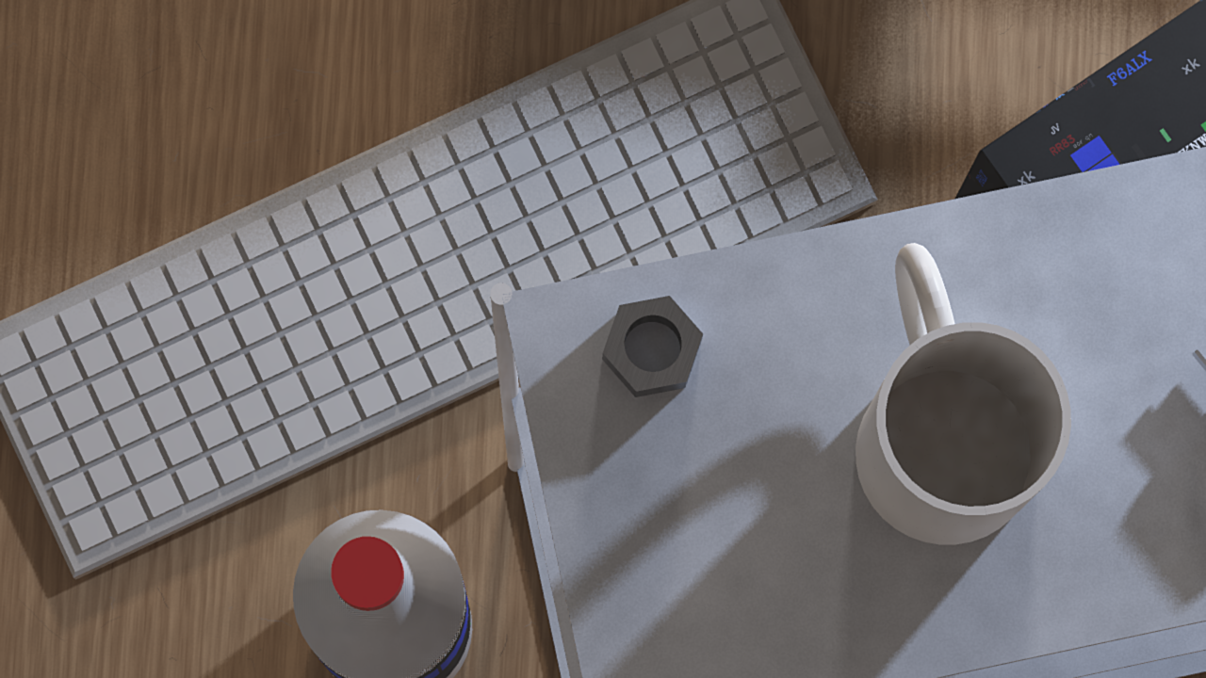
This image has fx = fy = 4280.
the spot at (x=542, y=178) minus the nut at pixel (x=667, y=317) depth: 2 feet
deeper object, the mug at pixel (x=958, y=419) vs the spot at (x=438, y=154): the spot at (x=438, y=154)
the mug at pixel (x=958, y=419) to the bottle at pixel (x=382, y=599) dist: 1 foot
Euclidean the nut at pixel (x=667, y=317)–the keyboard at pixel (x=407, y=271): 2 feet
